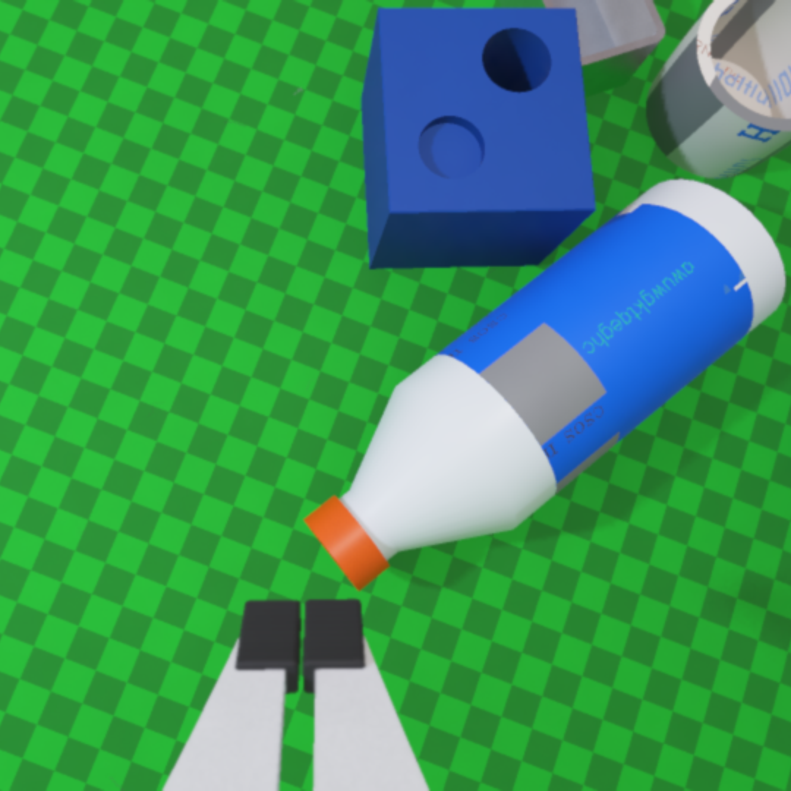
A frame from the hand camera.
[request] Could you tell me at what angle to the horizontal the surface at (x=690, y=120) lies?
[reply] ~88 deg
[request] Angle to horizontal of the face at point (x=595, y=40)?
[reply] ~0 deg
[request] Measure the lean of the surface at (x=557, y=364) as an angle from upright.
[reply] ~81 deg
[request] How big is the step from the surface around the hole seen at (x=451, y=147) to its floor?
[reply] ~0.5 cm
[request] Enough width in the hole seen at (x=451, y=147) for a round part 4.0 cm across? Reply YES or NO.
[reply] NO
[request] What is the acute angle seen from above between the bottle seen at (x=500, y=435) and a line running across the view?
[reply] ~39 deg
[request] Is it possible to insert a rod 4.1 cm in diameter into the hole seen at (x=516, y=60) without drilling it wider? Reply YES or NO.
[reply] NO
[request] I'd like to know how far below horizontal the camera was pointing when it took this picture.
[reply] ~78 deg
